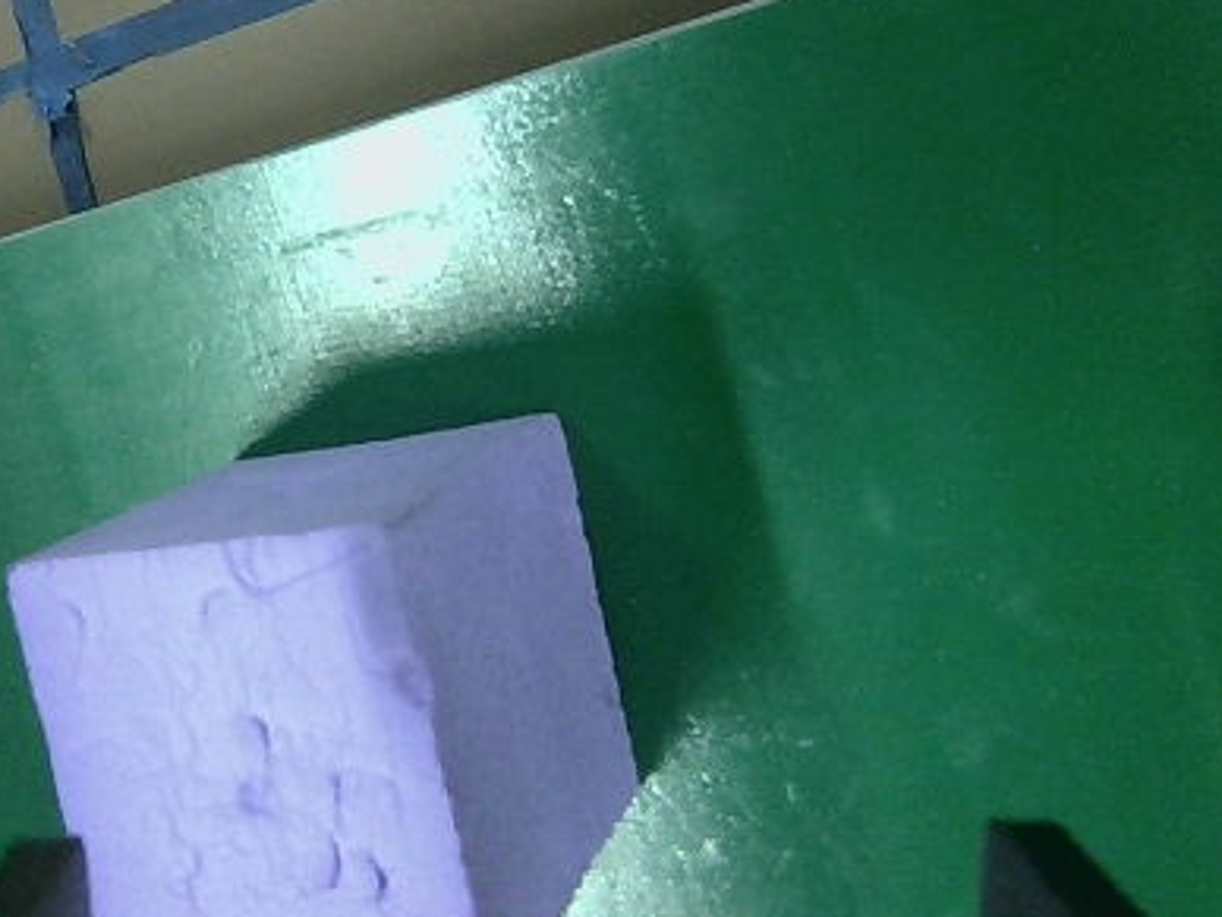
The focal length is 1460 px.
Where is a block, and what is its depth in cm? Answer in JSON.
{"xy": [329, 694], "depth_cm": 16.8}
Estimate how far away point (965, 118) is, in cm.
18.8
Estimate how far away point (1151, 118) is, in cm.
18.0
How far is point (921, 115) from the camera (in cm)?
19.0
